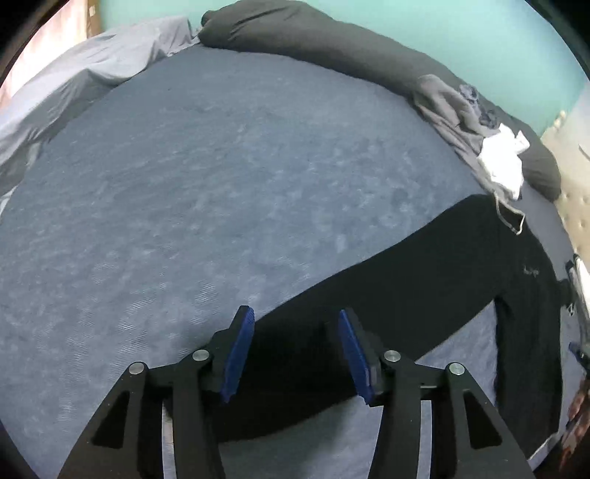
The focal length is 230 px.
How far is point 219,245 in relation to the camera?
0.607 feet

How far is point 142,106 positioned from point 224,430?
1.578ft

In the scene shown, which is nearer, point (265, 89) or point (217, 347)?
point (217, 347)

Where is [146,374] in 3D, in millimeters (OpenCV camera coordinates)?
(-55, 45, 60)

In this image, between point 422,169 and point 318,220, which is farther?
point 422,169

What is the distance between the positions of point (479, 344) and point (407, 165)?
0.962 feet

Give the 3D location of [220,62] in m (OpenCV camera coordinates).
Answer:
(-0.208, -0.514, 0.433)

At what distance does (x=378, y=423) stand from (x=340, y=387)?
59 millimetres

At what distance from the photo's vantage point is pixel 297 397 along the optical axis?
13.7cm

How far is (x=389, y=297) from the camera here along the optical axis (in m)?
0.18

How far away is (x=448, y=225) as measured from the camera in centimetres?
25.6

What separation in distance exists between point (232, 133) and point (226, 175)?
0.283 ft

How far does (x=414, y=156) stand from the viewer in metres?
0.35

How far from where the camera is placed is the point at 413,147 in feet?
1.22

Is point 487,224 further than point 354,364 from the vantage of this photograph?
Yes

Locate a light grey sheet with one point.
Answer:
[85, 74]

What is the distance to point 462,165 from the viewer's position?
417 millimetres

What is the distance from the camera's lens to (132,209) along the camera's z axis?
0.18 meters
